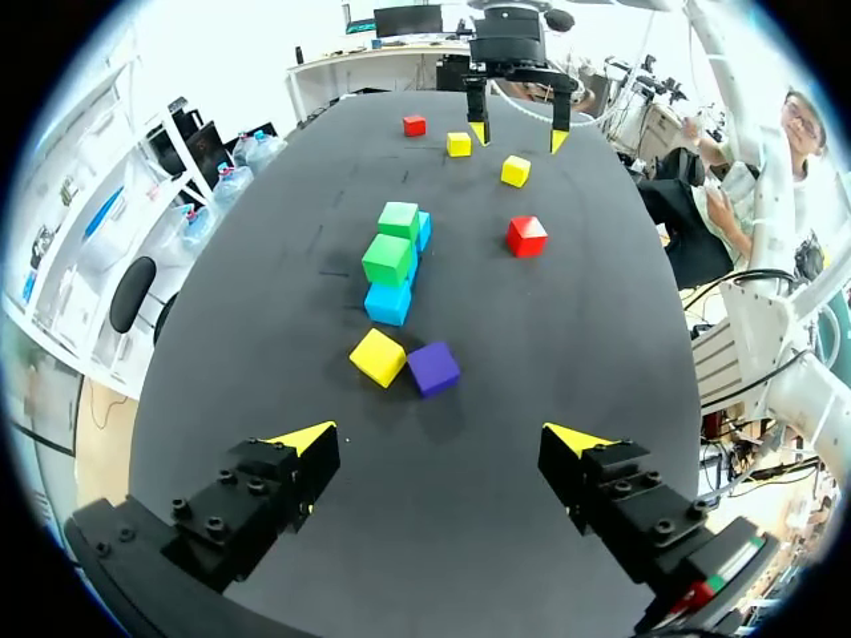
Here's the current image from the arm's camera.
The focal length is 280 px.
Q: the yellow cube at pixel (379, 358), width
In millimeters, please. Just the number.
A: 36
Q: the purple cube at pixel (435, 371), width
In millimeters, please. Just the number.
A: 30
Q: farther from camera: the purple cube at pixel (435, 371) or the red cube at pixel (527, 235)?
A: red cube
